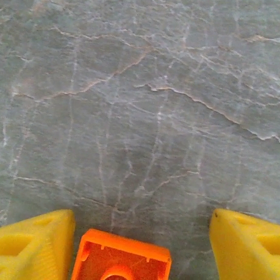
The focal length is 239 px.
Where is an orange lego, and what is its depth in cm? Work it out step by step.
Location: (121, 262)
Edge pixels: (77, 254), (169, 254)
Size in the image = 169 − 77 = 92 px
Real size ≈ 3.2 cm
Depth = focal length × real size / size in the image = 239 × 3.2 / 92 = 8.3 cm
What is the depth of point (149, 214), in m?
0.10
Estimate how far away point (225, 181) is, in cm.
9.6
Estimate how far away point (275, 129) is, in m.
0.10
